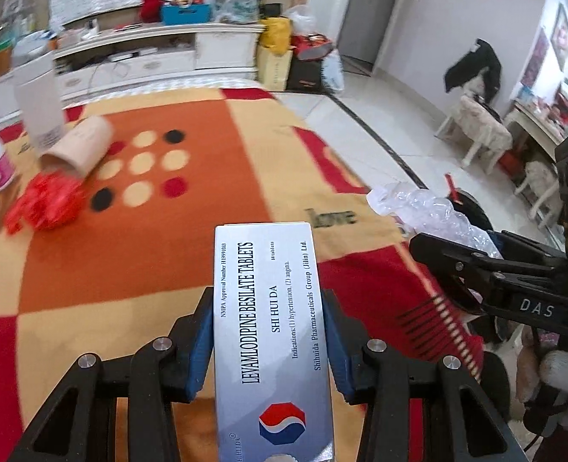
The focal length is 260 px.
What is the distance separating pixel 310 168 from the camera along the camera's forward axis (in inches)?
12.53

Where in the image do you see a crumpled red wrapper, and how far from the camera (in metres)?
(47, 202), 0.156 metres

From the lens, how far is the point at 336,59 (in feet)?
5.529

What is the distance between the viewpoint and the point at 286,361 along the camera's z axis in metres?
0.092

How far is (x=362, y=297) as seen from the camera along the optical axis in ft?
0.719

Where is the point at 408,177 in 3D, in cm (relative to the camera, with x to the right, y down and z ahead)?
(70.6, -30.0, 134.5)

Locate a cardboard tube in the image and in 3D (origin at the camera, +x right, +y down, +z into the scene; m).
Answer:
[77, 153], at (-0.212, -0.081, 0.200)

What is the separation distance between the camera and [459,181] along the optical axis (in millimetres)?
1535

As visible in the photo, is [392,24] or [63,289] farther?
[392,24]

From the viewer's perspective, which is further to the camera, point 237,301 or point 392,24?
point 392,24

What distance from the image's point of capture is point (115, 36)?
37.90 inches

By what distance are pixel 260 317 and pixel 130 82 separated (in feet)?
5.785

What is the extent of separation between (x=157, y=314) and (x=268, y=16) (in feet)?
6.527

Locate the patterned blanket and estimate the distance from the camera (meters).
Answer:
(145, 253), 0.199 meters

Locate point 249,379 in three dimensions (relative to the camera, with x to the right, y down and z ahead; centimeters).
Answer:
(-1.2, 5.5, 8.6)

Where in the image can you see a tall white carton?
(38, 103)

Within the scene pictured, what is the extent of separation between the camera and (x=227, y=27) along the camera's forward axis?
121.7 cm

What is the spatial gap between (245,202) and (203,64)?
161.4cm

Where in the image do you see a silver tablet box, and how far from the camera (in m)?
[272, 338], 0.096 m

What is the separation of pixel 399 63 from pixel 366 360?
138.19 inches

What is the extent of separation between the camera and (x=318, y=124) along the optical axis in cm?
147.4

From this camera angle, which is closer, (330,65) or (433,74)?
(330,65)
